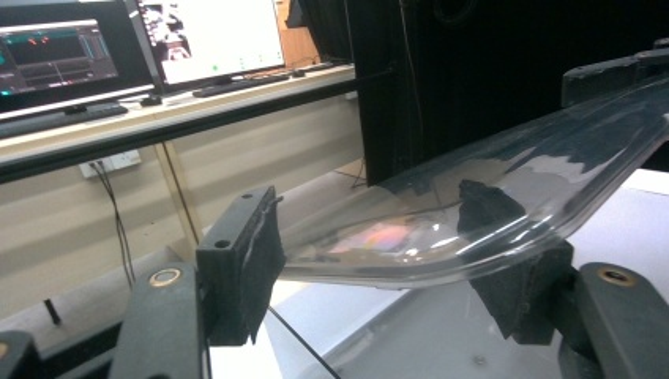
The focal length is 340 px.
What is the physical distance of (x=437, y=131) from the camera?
150.3cm

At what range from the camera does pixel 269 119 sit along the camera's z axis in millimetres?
1497

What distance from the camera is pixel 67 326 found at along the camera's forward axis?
134.8 cm

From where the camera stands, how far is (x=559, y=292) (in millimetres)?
70

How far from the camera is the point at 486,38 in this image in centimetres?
122.6

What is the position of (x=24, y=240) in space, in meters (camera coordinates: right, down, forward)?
(-0.948, 0.155, 1.036)

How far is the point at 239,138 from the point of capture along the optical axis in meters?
1.43

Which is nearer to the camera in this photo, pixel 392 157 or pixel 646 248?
pixel 646 248

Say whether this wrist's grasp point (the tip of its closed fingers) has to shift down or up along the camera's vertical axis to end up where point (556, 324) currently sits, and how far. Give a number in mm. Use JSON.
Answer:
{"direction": "down", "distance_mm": 21}

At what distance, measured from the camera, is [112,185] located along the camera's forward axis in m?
1.15

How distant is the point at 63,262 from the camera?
43.86 inches

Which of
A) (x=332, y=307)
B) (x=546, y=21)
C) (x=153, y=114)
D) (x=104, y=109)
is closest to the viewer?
(x=332, y=307)

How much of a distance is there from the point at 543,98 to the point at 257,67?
1.25 m

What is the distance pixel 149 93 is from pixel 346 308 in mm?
1515

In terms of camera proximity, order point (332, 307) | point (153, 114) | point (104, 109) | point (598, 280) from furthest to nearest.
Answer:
point (104, 109)
point (153, 114)
point (332, 307)
point (598, 280)

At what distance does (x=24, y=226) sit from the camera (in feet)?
3.37

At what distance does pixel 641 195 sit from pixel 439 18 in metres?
1.13

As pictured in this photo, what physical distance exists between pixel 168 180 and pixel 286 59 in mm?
943

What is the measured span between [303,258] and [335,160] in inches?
67.06

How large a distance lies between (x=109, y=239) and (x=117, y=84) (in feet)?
2.13

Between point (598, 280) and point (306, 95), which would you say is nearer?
point (598, 280)

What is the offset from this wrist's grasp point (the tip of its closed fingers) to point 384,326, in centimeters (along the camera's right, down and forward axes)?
(2.9, 10.1, 16.0)

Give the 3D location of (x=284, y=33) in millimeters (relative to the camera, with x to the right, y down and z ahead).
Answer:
(-266, -821, 1797)

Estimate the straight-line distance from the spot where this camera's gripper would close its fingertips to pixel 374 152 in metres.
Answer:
1.39

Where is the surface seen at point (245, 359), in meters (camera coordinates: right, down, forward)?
(-0.069, 0.129, 0.261)

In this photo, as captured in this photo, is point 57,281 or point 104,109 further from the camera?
point 104,109

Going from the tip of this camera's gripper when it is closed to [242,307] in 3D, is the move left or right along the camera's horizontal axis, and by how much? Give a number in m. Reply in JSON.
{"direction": "left", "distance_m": 0.030}
